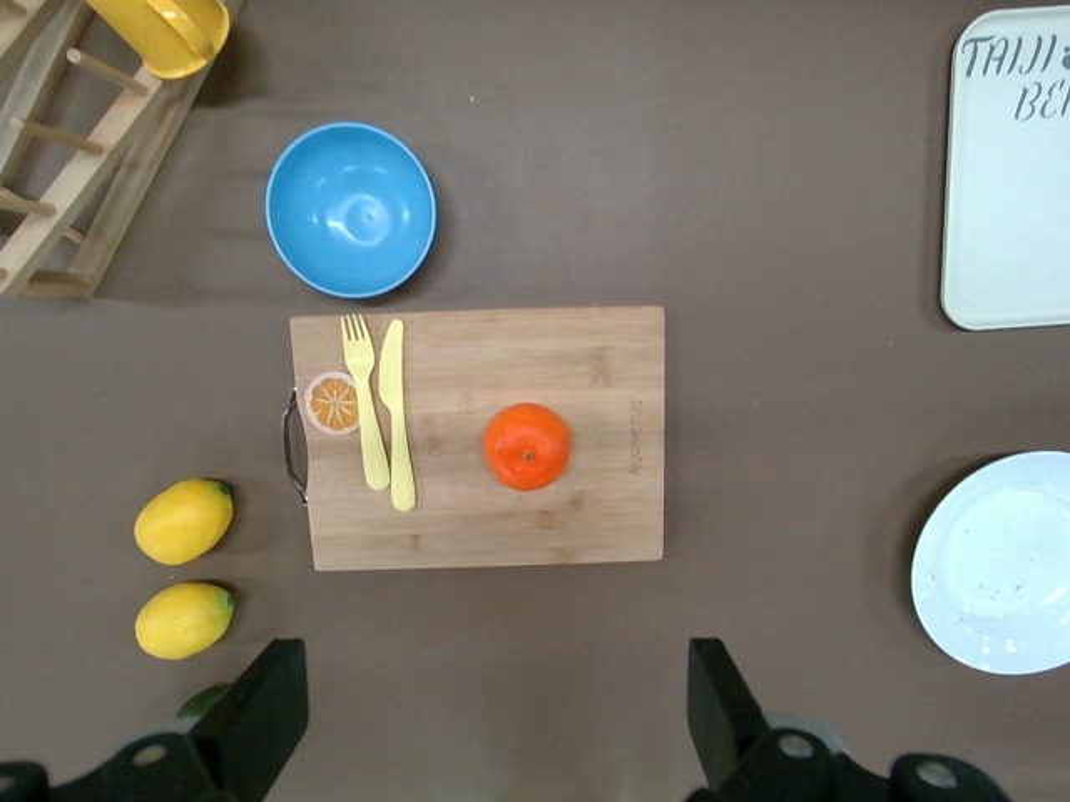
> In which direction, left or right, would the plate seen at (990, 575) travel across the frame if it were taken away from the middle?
Right
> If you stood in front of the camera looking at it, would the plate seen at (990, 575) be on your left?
Yes
